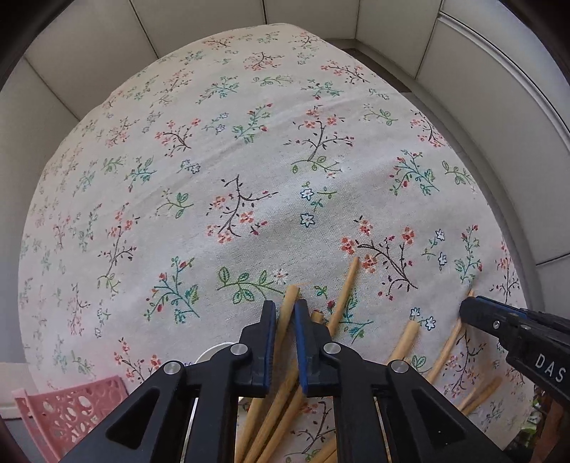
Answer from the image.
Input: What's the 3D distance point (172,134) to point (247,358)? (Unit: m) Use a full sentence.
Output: The estimated distance from point (247,358) to point (172,134) is 0.213m.
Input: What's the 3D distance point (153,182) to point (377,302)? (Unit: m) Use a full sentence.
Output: The estimated distance from point (377,302) to point (153,182) is 0.204m.
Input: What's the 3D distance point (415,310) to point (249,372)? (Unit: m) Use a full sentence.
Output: The estimated distance from point (249,372) to point (415,310) is 0.114m.
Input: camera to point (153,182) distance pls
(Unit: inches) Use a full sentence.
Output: From where the picture was taken, point (153,182) is about 6.5in away.
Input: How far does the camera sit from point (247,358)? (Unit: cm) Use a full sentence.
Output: The camera sees point (247,358) at a depth of 7.6cm.
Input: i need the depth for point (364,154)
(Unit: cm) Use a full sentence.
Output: Measured from the camera, point (364,154) is 15.4cm away.
